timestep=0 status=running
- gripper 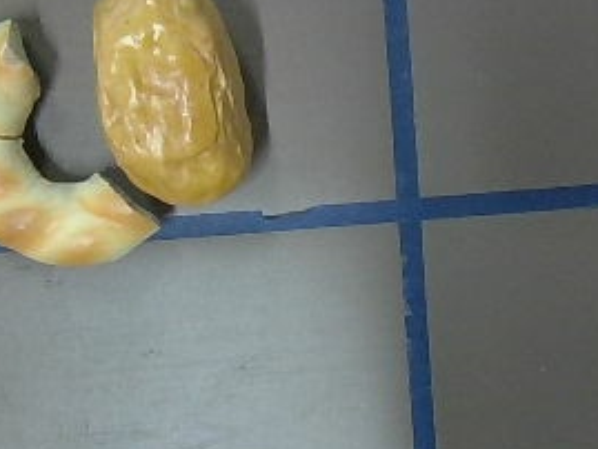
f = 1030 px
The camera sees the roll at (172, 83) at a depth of 40 cm.
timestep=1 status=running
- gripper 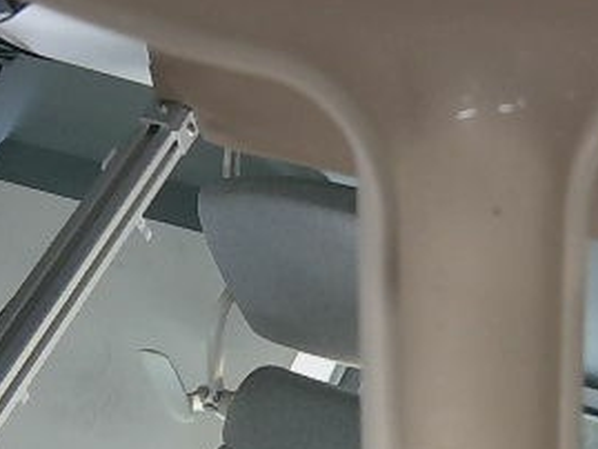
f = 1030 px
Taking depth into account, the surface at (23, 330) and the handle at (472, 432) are 73 cm apart.
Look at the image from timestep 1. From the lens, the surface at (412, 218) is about 13 cm away.
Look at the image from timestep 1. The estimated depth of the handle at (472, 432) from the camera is 13 cm.
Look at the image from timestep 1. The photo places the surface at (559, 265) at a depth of 13 cm.
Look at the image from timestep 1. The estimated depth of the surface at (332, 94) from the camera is 14 cm.
